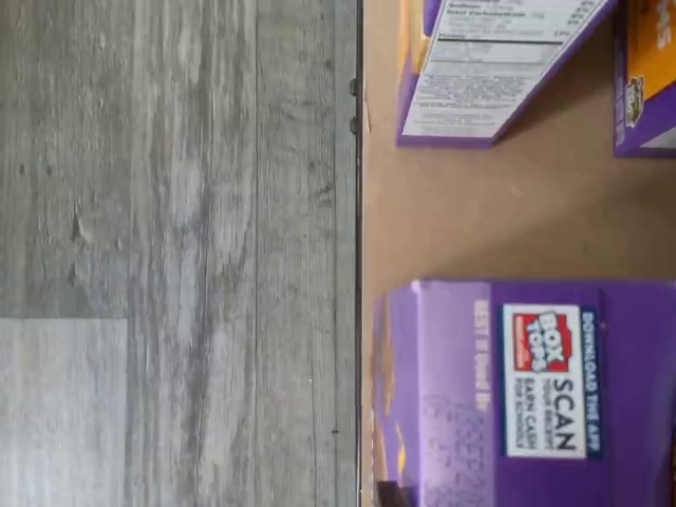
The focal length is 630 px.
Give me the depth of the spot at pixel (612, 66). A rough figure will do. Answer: It's 312 millimetres away.
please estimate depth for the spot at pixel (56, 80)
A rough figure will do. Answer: Depth: 386 millimetres.
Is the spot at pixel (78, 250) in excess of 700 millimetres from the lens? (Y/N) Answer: N
